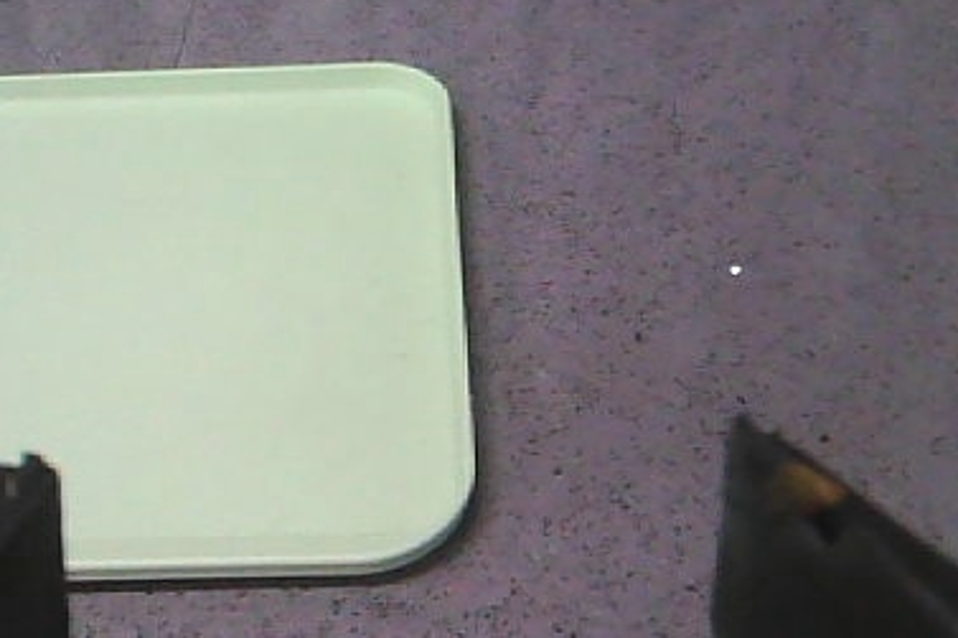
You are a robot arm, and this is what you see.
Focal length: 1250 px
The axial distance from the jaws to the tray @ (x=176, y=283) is 12 in.
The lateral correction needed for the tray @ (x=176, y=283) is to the left.
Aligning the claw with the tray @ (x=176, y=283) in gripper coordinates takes 3 in left and 5 in down.
